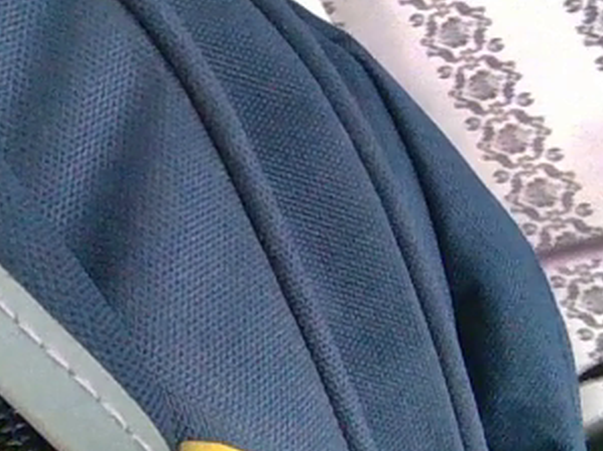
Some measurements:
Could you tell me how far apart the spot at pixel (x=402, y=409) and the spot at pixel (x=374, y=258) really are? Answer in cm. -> 2.2 cm
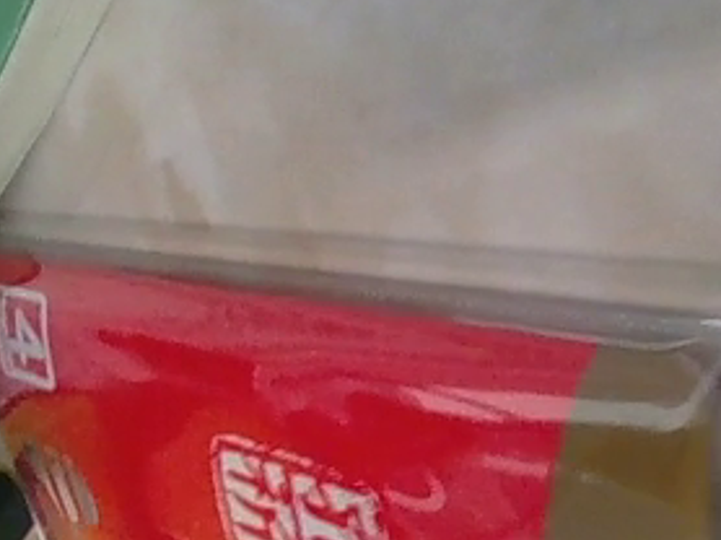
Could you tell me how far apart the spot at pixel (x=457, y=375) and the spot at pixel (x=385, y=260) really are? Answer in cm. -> 2.0 cm
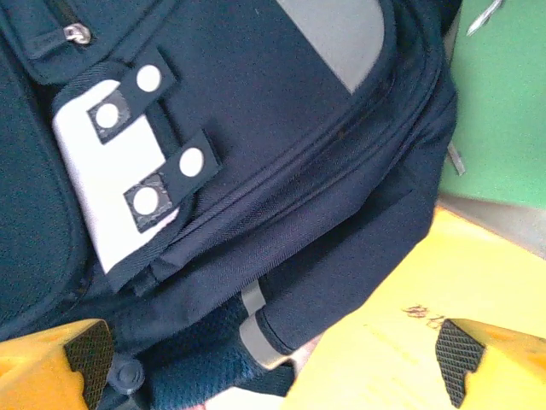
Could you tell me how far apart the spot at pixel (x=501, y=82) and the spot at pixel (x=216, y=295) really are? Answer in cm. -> 16.0 cm
